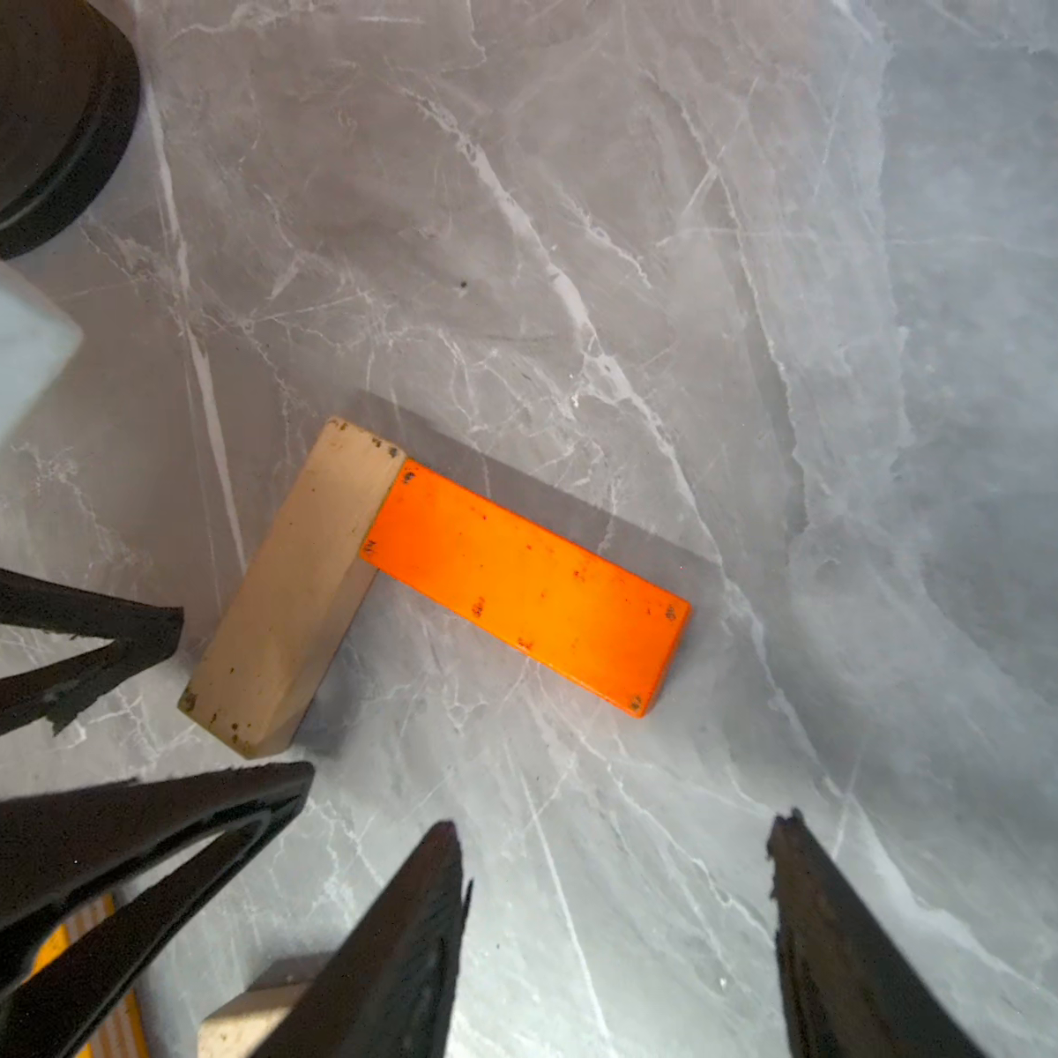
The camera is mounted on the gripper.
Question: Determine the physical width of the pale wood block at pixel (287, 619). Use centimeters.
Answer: About 3.3 centimeters across.

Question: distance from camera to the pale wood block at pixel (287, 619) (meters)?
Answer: Somewhere near 0.165 meters.

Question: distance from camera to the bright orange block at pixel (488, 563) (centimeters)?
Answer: Approximately 15.7 centimeters.

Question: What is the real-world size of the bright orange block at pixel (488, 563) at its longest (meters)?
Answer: It's 0.089 meters long.

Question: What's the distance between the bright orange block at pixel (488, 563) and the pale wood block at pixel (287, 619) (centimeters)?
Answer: Looks like 6.0 centimeters.

